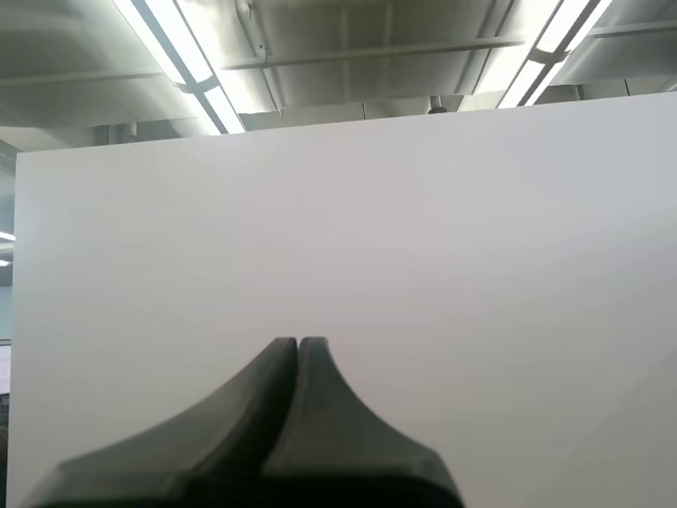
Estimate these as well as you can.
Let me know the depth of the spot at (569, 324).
57.0 cm.
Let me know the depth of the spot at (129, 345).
58.4 cm.
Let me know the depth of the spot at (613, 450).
53.7 cm.
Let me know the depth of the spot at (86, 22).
204.8 cm.
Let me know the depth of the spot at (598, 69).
263.1 cm.
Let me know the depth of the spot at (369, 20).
209.3 cm.
